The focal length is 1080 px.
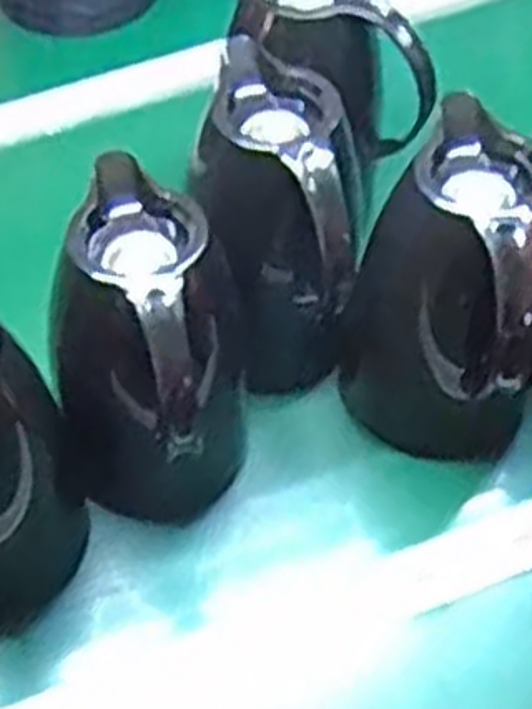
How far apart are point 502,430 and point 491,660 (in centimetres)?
16.9

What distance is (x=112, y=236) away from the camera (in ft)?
2.041

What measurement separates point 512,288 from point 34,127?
1.590 feet

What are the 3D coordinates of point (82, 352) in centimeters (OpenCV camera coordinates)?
(-10.9, -0.1, 63.7)

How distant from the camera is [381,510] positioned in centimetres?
73.8

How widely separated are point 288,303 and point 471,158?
0.146 meters

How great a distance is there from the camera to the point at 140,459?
0.679m

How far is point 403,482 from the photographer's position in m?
0.752

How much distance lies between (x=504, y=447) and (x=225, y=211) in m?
0.251

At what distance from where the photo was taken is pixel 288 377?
0.753 metres

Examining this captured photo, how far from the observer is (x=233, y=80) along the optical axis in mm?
691

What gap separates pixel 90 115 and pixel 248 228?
29.8cm

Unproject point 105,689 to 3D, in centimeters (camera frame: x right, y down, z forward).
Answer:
(-9.7, 20.3, 62.9)

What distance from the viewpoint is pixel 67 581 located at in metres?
0.678

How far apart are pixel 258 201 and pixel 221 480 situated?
7.16 inches

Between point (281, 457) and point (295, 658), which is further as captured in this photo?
point (281, 457)

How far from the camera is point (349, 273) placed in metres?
0.679

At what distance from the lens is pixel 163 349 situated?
0.572 meters

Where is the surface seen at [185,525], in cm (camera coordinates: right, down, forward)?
(-5.4, 11.4, 70.6)
